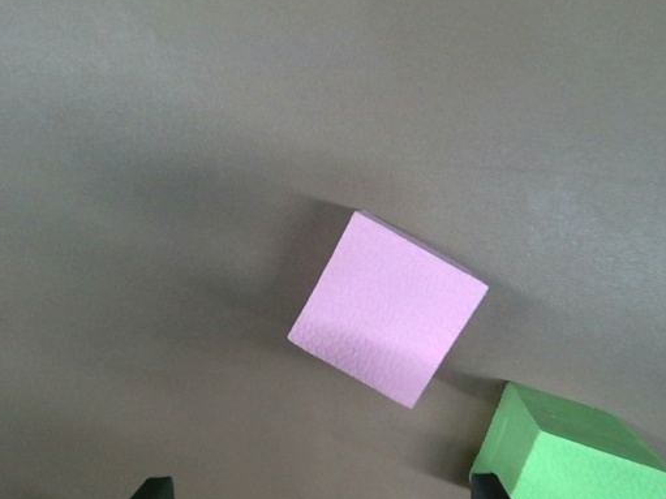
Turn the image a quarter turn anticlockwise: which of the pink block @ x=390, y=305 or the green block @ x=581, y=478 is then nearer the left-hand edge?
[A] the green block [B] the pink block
B
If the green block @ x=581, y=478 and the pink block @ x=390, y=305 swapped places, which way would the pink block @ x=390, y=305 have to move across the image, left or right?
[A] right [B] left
A
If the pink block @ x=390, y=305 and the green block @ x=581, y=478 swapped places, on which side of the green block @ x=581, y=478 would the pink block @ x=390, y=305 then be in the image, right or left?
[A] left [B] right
B
